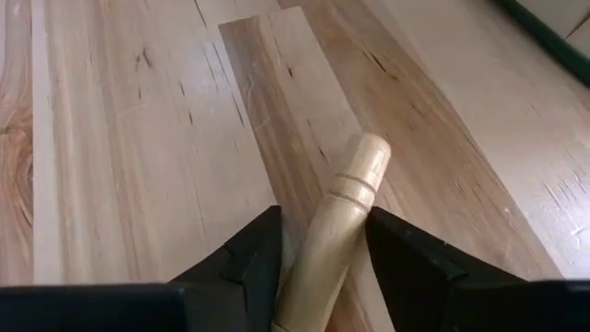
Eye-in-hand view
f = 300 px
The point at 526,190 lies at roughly 4 in from the camera.
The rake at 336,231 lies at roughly 3 in from the camera.
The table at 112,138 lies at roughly 4 in from the camera.
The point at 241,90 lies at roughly 5 in from the camera.
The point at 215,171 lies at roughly 4 in from the camera.
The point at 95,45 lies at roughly 5 in from the camera.
